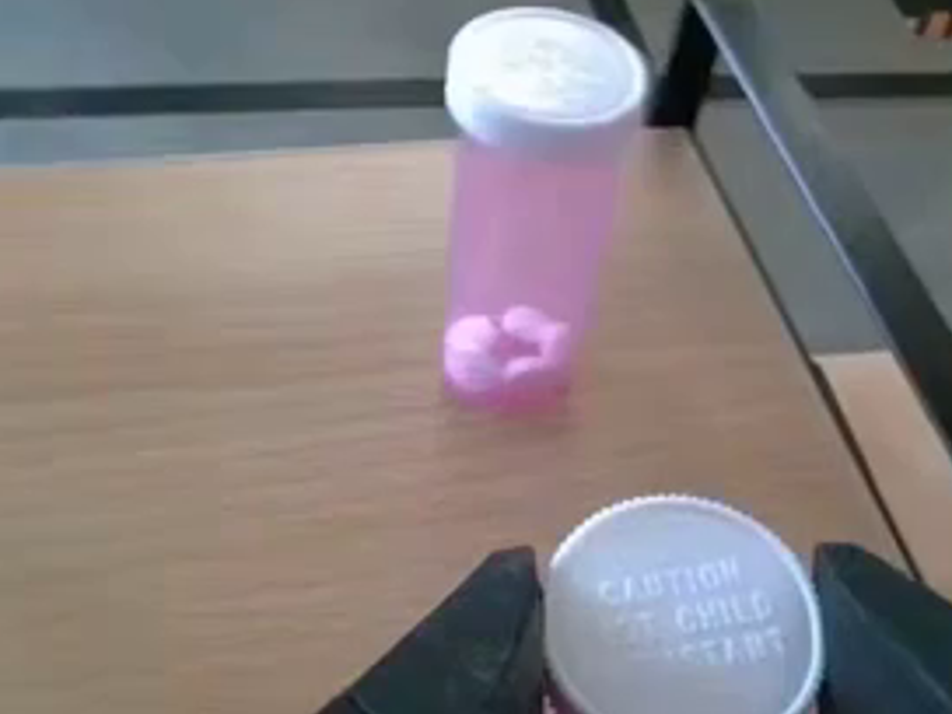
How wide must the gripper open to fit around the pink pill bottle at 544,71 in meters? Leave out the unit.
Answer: 0.024
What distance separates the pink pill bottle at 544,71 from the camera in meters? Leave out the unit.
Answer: 0.151
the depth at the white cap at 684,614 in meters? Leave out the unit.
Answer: 0.099
